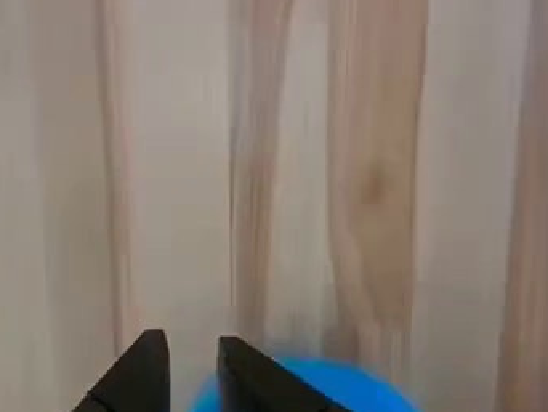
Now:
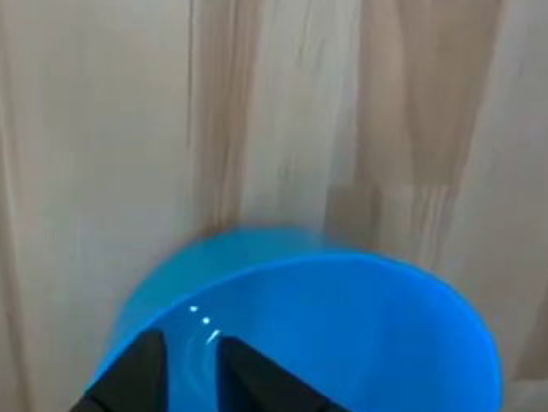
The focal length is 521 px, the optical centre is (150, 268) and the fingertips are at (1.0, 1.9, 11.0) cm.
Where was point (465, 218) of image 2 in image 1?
[420, 350]
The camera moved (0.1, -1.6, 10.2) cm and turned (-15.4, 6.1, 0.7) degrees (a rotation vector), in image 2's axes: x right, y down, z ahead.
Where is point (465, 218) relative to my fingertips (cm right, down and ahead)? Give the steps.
In image 1: (420, 350)
Lens distortion: small
With the camera's turn undone = (420, 350) rotated by (15.4, -6.1, -0.7) degrees = (352, 206)
Disparity in x = 352 − 465 = -113 px
Pixels from centre = 352 − 150 = 202 px
Depth = (focal length × move right − pixels from centre × move ahead) / disparity = (521 × 0.1 − 202 × 10.2) / (-113) = (52.1 − 2060.4) / (-113) = -2008.3 / (-113) = 17.8 cm
Right of the camera = (x − centre x) × depth / focal length = (465 − 150) × 17.8 / 521 = 10.8 cm
Down from the camera = (y − centre y) × depth / focal length = (218 − 268) × 17.8 / 521 = -1.7 cm
From the fingertips = (right, down, depth) − fingertips = (10.8, -1.7, 17.8) − (1.0, 1.9, 11.0) = (9.8, -3.6, 6.8) cm
Between the fingers? no
